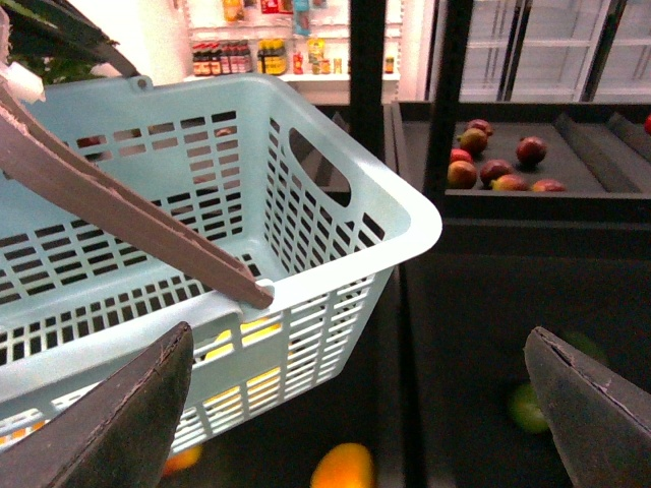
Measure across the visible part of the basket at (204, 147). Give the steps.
Real span: about 31.3 cm
Edges: (220, 78), (220, 432)
Apparent span = 432 - 78 = 354 px
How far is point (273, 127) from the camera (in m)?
0.396
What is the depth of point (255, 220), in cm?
47.6
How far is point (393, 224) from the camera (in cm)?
26.0
